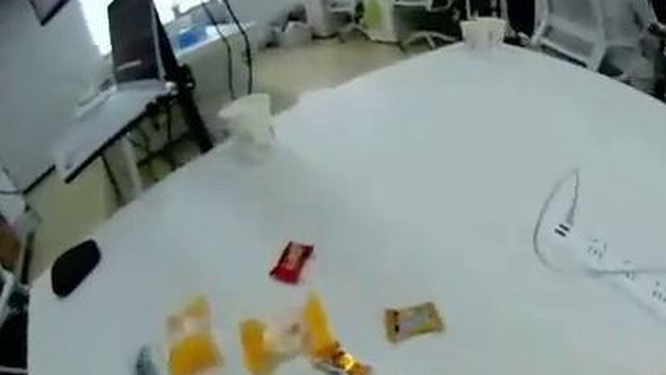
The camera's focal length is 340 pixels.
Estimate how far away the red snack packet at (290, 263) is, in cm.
32.4
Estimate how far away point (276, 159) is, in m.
0.464
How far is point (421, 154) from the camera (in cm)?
42.0
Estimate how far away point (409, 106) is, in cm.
52.2
